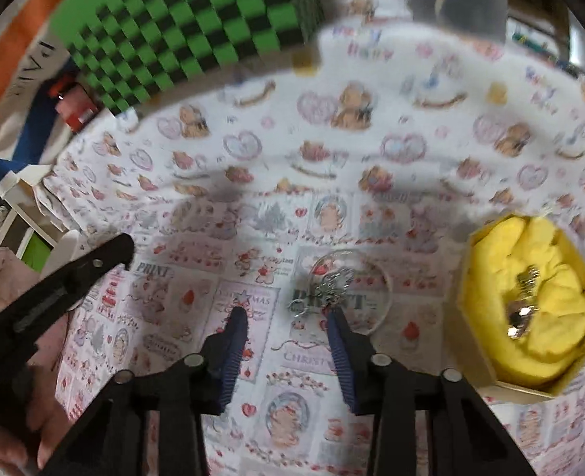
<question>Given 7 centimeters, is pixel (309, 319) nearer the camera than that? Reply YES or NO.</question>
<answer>NO</answer>
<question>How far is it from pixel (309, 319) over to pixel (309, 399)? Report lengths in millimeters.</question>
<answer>55 millimeters</answer>
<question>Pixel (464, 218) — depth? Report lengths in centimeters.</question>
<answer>17.5 centimeters</answer>
